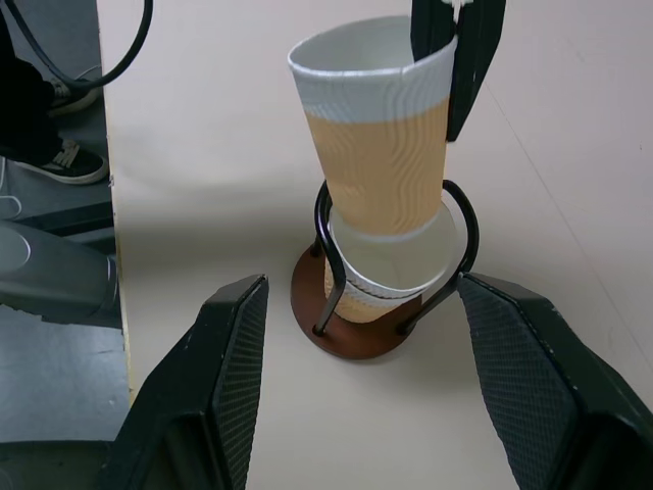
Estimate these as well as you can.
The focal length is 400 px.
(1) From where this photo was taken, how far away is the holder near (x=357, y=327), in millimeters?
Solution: 313 millimeters.
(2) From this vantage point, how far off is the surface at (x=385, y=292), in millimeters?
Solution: 208 millimeters.
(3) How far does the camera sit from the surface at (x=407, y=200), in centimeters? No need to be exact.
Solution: 16 centimeters.
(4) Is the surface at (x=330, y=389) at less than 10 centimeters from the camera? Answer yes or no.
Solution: No.
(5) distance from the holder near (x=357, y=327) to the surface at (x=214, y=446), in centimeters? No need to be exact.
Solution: 26 centimeters.
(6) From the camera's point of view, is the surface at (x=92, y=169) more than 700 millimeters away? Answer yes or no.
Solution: Yes.
